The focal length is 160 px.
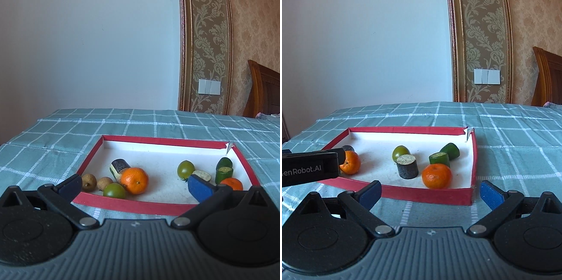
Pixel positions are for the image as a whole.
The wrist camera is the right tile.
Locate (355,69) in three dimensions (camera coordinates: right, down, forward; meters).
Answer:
(-0.397, -0.414, 0.824)

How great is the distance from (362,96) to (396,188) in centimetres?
82.9

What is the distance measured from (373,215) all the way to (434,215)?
149 mm

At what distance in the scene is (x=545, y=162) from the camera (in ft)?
0.847

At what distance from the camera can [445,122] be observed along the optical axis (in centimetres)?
47.8

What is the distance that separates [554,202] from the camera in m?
0.061

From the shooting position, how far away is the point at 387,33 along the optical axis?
29.49 inches

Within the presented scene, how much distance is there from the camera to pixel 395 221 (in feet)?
0.624

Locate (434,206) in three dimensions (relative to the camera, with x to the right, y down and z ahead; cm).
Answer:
(1.7, 9.2, 20.8)

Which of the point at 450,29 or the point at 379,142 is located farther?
the point at 450,29

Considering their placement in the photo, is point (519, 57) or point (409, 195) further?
point (519, 57)

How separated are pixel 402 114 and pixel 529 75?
0.973m

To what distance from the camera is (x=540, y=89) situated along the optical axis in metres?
0.849

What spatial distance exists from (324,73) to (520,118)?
1.056 meters

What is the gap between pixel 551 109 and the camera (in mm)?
567

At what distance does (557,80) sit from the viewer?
2.650 ft

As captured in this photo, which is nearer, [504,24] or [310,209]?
[310,209]

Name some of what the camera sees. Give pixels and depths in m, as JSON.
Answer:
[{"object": "wooden headboard", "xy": [553, 75], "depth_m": 0.793}, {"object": "teal checked tablecloth", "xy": [519, 151], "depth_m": 0.307}]
